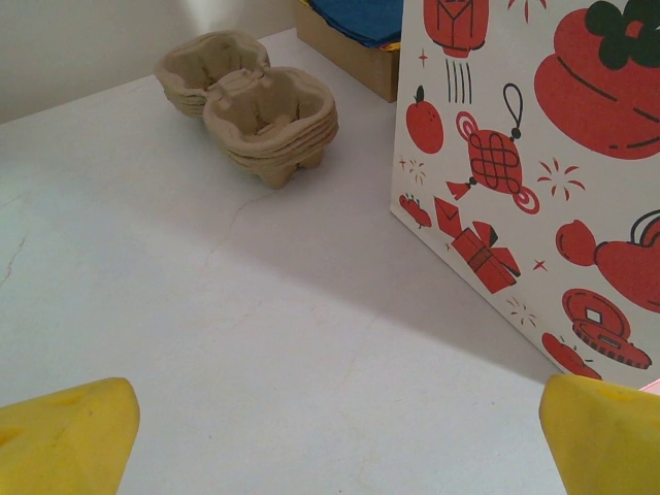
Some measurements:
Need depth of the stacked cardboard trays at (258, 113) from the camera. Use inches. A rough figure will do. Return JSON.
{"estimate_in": 15}
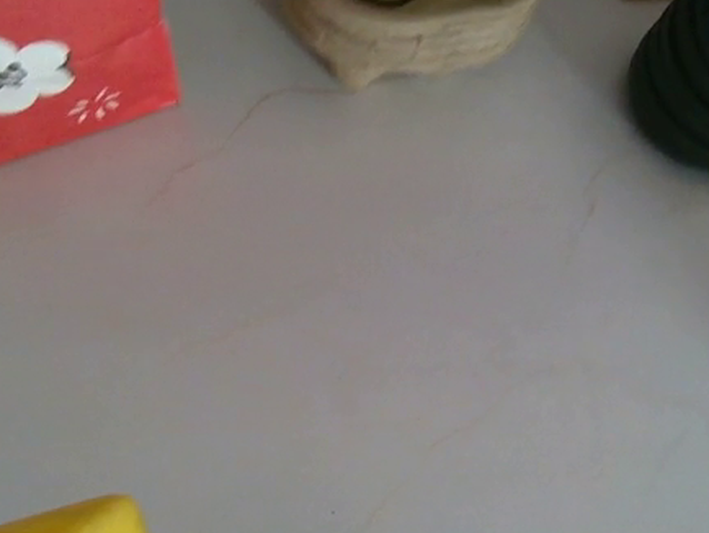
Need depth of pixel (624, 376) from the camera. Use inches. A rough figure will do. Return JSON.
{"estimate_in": 11}
